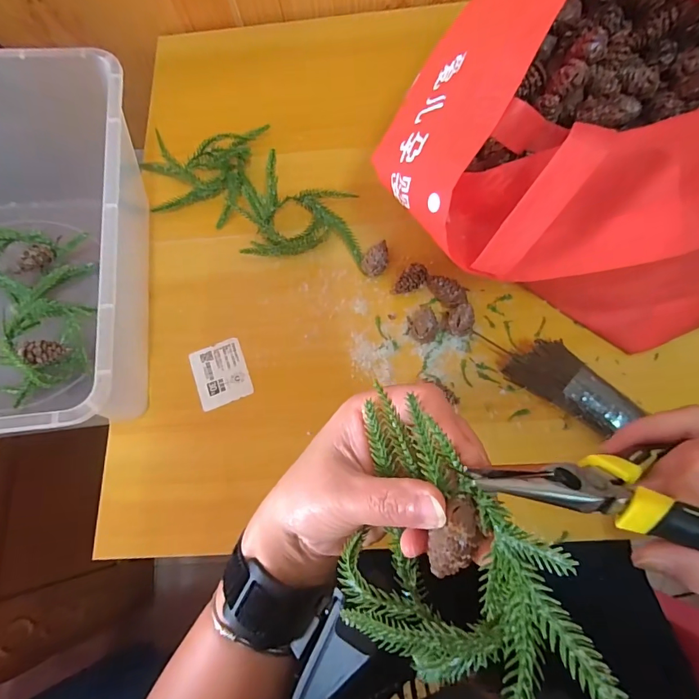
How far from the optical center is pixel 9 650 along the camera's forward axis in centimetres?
50.3

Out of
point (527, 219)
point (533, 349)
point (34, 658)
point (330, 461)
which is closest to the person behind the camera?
point (330, 461)

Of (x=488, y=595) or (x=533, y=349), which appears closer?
(x=488, y=595)

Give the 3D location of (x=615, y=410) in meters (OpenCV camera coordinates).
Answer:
(0.209, 0.048, 0.332)

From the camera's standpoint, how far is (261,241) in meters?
0.43

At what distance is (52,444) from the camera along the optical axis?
57.7 cm

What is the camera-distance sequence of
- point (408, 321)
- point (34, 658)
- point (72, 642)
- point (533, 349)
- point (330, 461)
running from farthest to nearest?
point (72, 642) > point (34, 658) > point (408, 321) > point (533, 349) > point (330, 461)

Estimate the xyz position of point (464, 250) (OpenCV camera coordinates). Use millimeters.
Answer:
(82, -71, 301)

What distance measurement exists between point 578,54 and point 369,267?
23.0 cm

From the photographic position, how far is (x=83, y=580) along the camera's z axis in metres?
0.61

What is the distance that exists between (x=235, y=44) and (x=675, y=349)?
574 millimetres

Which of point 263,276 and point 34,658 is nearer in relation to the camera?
point 263,276

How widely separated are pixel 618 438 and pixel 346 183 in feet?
1.12

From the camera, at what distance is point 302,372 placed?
1.268ft

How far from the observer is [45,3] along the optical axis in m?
0.50

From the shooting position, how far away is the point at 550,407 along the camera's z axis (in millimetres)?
359

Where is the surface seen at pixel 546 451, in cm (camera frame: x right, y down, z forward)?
(16.3, 8.5, 35.0)

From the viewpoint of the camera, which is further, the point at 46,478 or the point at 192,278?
the point at 46,478

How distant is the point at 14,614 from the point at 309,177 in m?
0.63

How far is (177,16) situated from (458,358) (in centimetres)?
53.9

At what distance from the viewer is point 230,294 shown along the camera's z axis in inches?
16.30

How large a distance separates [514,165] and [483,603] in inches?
9.61

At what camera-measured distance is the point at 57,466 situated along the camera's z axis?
1.914ft
